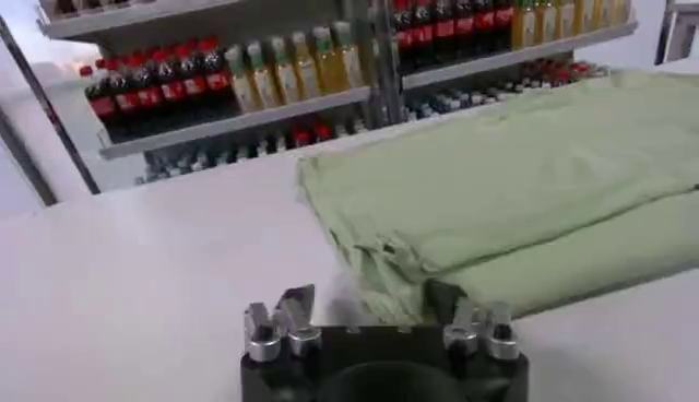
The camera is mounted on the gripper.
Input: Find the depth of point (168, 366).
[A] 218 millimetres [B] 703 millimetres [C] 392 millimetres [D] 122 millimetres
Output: A
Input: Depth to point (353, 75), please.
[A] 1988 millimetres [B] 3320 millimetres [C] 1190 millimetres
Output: C
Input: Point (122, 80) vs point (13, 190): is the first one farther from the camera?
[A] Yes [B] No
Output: B
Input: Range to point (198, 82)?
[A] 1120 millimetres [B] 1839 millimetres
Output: A
